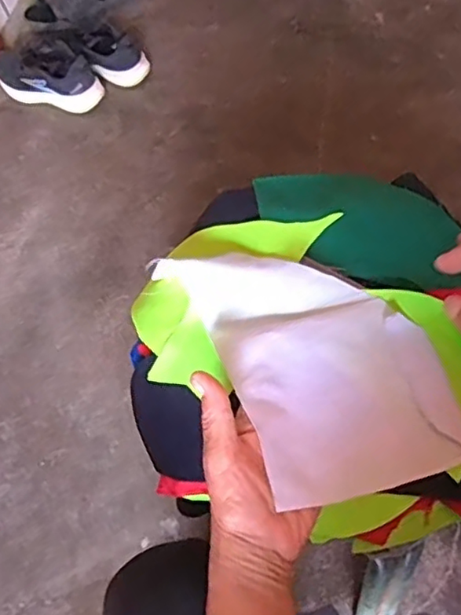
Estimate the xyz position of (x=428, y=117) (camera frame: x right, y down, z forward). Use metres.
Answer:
(0.383, -0.368, 1.173)

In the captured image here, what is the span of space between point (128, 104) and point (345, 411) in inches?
38.68

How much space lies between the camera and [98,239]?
1082mm

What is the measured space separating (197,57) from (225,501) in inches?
44.88

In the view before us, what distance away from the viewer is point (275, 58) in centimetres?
130.1

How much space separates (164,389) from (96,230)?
685 millimetres

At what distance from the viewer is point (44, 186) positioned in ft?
3.76

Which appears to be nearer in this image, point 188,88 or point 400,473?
point 400,473

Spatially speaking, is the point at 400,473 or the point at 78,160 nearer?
the point at 400,473

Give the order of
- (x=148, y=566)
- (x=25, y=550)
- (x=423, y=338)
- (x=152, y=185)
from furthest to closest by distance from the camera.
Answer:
(x=152, y=185)
(x=25, y=550)
(x=423, y=338)
(x=148, y=566)

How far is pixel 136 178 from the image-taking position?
1.14 meters

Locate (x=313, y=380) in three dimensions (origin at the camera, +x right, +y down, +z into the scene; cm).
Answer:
(6.0, 5.2, 43.7)

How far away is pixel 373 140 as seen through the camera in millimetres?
1154

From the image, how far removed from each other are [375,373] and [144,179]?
802mm

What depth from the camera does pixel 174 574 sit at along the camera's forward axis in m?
0.42

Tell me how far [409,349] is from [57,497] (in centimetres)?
60.9

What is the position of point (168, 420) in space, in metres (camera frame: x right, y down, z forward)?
(-0.048, 0.087, 0.468)

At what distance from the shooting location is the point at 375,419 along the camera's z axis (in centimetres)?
42.7

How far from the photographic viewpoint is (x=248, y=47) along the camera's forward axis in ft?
4.34

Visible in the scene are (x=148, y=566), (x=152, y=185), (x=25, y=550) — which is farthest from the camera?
(x=152, y=185)

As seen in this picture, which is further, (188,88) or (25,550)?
(188,88)

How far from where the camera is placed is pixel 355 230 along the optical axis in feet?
1.70

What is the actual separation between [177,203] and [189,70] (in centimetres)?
35.7
